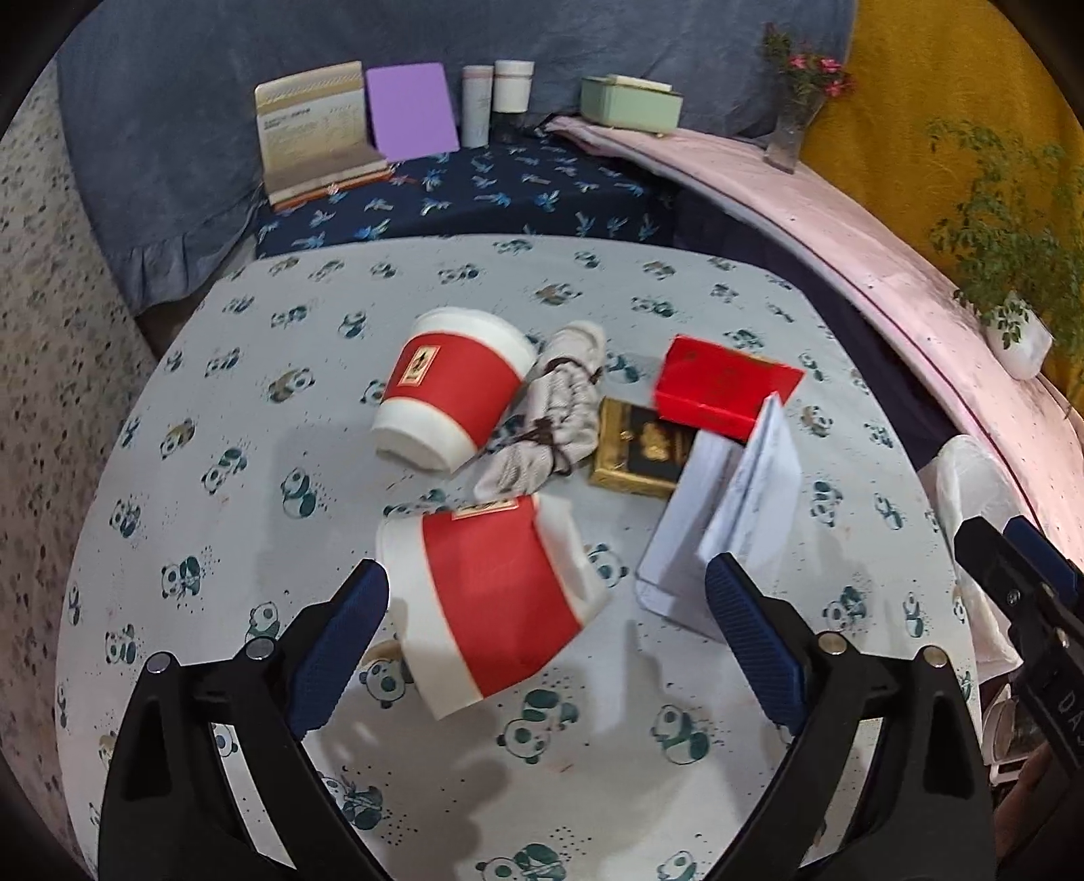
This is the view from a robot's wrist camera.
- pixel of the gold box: (641,448)
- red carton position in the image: (725,385)
